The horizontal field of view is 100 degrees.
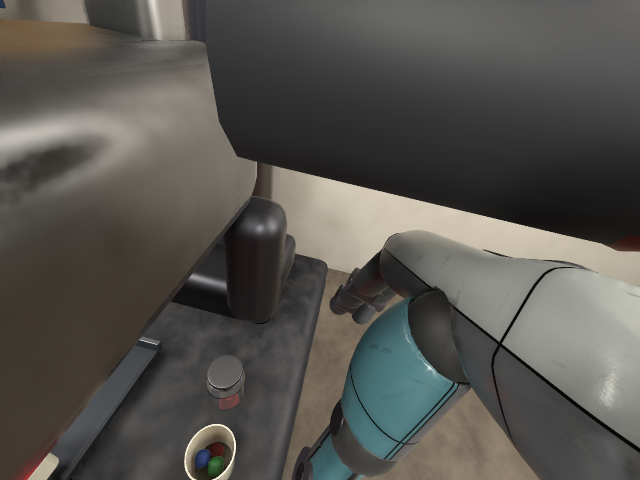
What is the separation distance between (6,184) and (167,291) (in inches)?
4.55

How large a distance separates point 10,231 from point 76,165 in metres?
0.034

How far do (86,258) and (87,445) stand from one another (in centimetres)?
48.2

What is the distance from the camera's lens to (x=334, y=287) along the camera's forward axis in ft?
7.013

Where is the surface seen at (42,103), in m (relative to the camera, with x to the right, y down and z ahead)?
(-0.108, -0.053, 0.104)

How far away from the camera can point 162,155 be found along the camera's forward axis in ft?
0.498

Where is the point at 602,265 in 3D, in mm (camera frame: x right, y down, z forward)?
(1932, 174, 1831)

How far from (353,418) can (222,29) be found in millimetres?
129

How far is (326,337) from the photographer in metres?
1.781

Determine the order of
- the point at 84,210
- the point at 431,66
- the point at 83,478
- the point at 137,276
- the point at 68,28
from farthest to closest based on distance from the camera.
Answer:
the point at 83,478 → the point at 68,28 → the point at 137,276 → the point at 84,210 → the point at 431,66

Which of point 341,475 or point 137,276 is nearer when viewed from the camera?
point 341,475

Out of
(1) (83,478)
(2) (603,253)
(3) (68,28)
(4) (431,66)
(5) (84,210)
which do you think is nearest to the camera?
(4) (431,66)

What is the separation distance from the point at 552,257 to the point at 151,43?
242.7 cm

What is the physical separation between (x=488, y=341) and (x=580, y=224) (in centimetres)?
5.6

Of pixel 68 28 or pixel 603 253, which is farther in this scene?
pixel 603 253

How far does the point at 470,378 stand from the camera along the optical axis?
0.076 m

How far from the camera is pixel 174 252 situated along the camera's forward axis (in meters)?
0.184

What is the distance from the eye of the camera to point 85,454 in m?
0.399

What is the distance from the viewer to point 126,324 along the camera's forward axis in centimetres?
15.4

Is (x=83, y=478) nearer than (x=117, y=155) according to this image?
No

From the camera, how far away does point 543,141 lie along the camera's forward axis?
0.067m

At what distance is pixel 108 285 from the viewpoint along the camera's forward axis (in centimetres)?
13.4

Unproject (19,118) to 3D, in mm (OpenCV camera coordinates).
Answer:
(-108, -44, 96)
